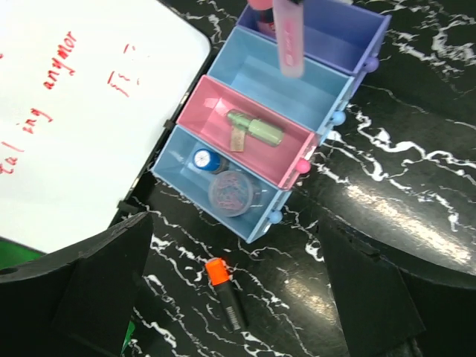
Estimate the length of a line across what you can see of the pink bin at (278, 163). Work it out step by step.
Physical size ≈ 18.2 cm
Edges: (188, 101), (309, 167)
Size in pixels = √((309 − 188)² + (167 − 101)²) = 138 px
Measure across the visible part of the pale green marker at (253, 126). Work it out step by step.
Physical size ≈ 8.5 cm
Edges: (227, 113), (281, 140)
Size in pixels = √((281 − 227)² + (140 − 113)²) = 60 px
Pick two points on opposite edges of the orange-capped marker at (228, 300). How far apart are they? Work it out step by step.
Physical size ≈ 10.3 cm
Edges: (212, 260), (240, 329)
Size in pixels = √((240 − 212)² + (329 − 260)²) = 74 px
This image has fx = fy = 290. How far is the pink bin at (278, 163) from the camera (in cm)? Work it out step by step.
Depth = focal length × physical size ÷ size in pixels = 290 × 18.2 ÷ 138 = 38.2 cm
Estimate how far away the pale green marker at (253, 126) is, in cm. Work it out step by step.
Depth = focal length × physical size ÷ size in pixels = 290 × 8.5 ÷ 60 = 41.1 cm
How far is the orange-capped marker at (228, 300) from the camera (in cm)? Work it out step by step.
Depth = focal length × physical size ÷ size in pixels = 290 × 10.3 ÷ 74 = 40.4 cm
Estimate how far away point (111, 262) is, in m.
0.100
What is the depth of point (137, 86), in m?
0.420
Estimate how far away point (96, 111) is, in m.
0.414
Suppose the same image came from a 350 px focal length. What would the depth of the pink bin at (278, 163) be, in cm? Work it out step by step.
Depth = focal length × physical size ÷ size in pixels = 350 × 18.2 ÷ 138 = 46.2 cm
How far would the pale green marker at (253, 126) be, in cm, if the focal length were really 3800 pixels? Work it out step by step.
Depth = focal length × physical size ÷ size in pixels = 3800 × 8.5 ÷ 60 = 538.3 cm
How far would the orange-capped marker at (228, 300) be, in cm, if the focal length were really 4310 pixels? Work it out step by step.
Depth = focal length × physical size ÷ size in pixels = 4310 × 10.3 ÷ 74 = 599.9 cm
